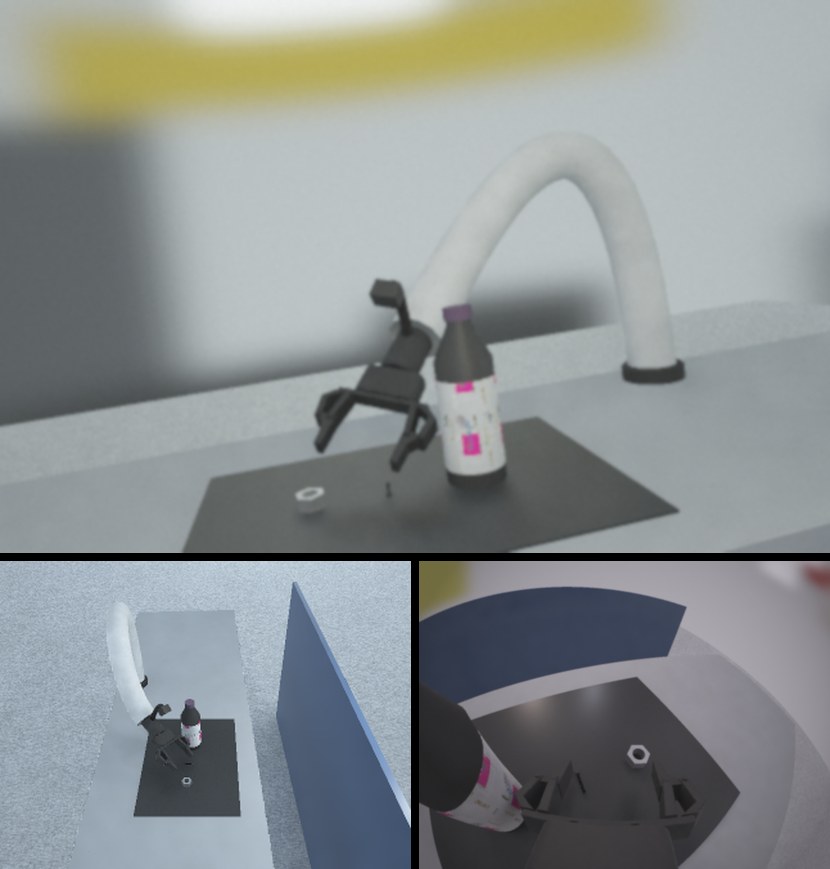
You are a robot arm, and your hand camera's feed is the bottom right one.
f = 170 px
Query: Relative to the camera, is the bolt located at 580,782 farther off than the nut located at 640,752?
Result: no
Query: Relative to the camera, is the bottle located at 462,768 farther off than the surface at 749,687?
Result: no
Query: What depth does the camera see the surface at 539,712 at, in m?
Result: about 0.222 m
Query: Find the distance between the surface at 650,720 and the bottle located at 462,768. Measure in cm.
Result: about 24.5 cm
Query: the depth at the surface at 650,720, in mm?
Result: about 262 mm
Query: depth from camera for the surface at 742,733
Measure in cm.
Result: about 30.3 cm
